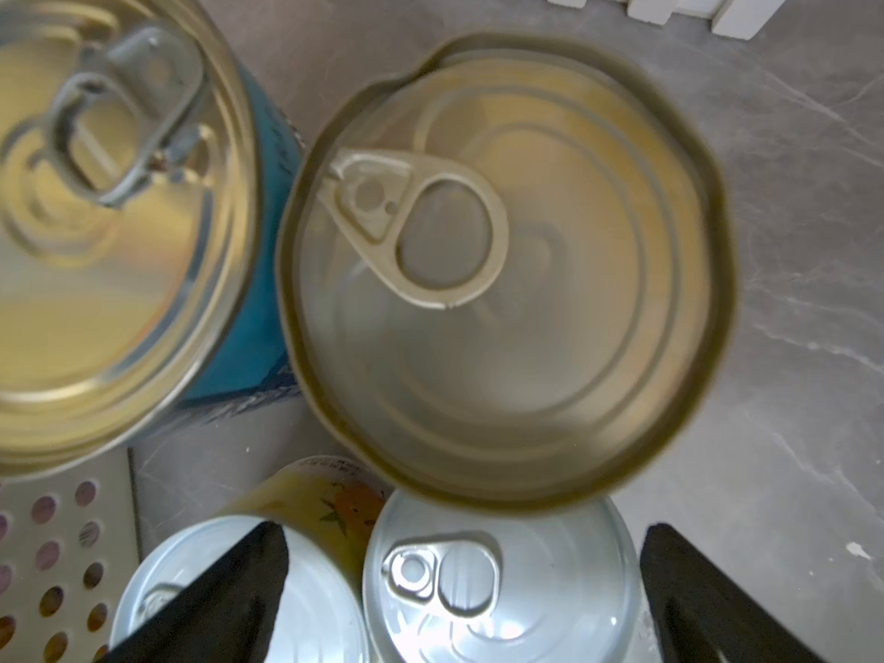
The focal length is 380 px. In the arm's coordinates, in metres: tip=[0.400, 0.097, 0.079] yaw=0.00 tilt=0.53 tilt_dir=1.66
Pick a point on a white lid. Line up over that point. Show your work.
White lid: at (502, 579)
Where the gripper would land: (459, 521)
Error right in the picture ≈ 0.012 m
Error up in the picture ≈ -0.015 m
Picture right, in the arm's axes = (cos(yaw), sin(yaw)) = (cos(0.00), sin(0.00)) = (1.000, 0.000)
Picture up, in the arm's axes = (-sin(yaw), cos(yaw)) = (0.000, 1.000)
Move = error right × picture right + error up × picture up = 0.012 × (1.000, 0.000) + (-0.015) × (0.000, 1.000) = (0.012, -0.015) m
Goal = tip + move = (0.400, 0.097) + (0.012, -0.015) = (0.412, 0.082) m
Distance to move = √(0.012² + (-0.015)²) = 0.019 m
Lined up already (within 0.02 m)? 0.019 < 0.02, so yes
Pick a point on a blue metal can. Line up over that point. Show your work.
Blue metal can: at (61, 220)
Where the gripper would land: (459, 521)
Error right in the picture ≈ -0.065 m
Error up in the picture ≈ 0.064 m
Picture right, in the arm's axes = (cos(yaw), sin(yaw)) = (cos(0.00), sin(0.00)) = (1.000, 0.000)
Picture up, in the arm's axes = (-sin(yaw), cos(yaw)) = (0.000, 1.000)
Move = error right × picture right + error up × picture up = -0.065 × (1.000, 0.000) + 0.064 × (0.000, 1.000) = (-0.065, 0.064) m
Goal = tip + move = (0.400, 0.097) + (-0.065, 0.064) = (0.335, 0.161) m
Distance to move = √((-0.065)² + 0.064²) = 0.091 m
Lined up already (within 0.02 m)? 0.091 ≥ 0.02, so no
